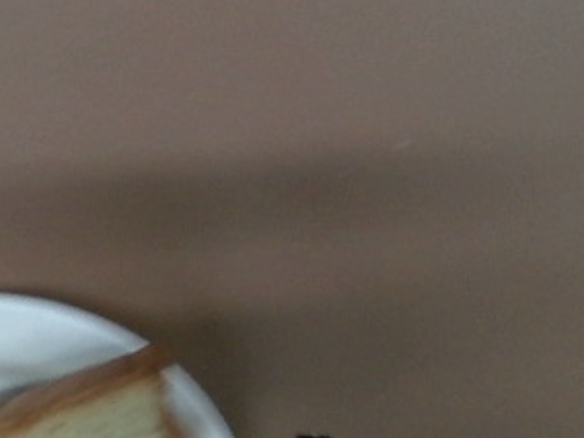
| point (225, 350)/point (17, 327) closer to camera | point (17, 327) |
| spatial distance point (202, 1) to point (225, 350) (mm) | 147 |
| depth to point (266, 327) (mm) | 348 |
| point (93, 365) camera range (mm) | 287 |
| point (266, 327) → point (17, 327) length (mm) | 108 |
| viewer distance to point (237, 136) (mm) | 325 |
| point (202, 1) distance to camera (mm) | 308 |
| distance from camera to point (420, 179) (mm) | 353 |
